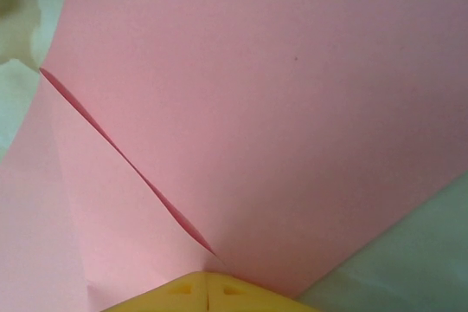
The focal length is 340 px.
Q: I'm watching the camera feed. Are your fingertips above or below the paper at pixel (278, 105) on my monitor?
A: Below
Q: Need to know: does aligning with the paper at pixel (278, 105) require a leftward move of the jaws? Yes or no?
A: No
